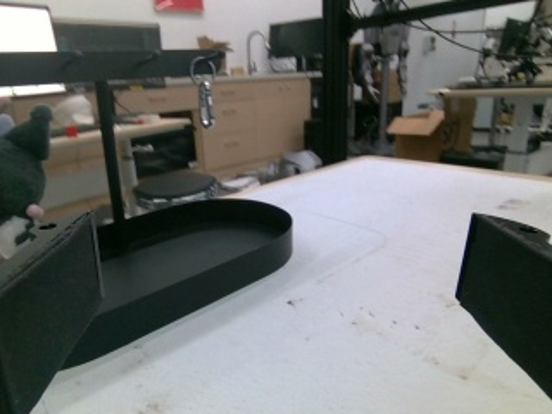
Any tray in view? Yes.
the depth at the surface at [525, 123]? 1.861 meters.
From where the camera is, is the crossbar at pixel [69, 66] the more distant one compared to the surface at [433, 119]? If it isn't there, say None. No.
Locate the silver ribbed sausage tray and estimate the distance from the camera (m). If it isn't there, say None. None
